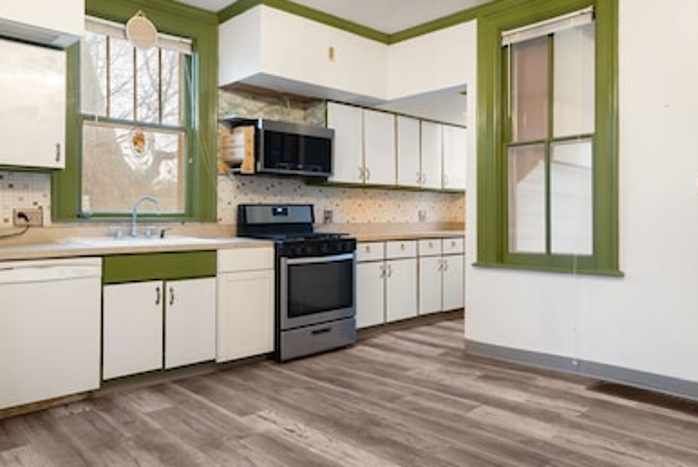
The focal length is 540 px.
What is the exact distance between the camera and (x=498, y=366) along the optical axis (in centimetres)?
378

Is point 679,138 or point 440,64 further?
point 440,64

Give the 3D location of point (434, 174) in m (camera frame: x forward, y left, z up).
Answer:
(5.81, -0.94, 0.65)

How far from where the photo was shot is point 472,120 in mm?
4113

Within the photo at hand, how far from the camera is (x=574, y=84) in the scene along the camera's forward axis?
11.9 feet

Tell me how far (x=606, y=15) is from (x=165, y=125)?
3169mm

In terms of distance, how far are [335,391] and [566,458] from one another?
137cm

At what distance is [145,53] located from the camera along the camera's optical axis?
4008mm

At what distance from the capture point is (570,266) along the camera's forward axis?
11.9ft

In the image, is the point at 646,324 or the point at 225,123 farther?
the point at 225,123

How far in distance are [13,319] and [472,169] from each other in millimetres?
3138

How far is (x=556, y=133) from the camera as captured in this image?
371cm

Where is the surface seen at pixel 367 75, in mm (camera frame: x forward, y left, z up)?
(4572, -166, 1368)

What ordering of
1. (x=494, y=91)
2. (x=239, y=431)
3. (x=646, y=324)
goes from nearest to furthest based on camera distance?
(x=239, y=431), (x=646, y=324), (x=494, y=91)

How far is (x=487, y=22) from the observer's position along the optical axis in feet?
13.1

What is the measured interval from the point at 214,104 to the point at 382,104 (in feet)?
5.16

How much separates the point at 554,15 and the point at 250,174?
8.33 ft

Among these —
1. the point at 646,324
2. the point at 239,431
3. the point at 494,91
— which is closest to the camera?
the point at 239,431

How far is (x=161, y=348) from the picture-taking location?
339cm

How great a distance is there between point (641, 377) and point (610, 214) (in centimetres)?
101

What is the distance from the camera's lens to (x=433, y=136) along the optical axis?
577cm

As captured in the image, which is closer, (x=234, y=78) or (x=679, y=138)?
(x=679, y=138)

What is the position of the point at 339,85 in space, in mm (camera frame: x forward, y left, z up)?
(4347, 79, 1210)
